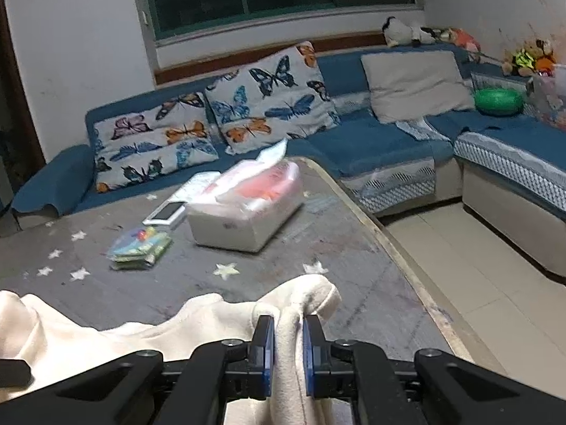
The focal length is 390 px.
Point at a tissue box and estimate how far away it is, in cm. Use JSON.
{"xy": [238, 214], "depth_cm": 38.5}
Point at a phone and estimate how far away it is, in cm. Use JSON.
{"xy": [169, 214], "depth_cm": 49.1}
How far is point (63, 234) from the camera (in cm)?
53.9
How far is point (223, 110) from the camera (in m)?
1.892
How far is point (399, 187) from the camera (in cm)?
159.1
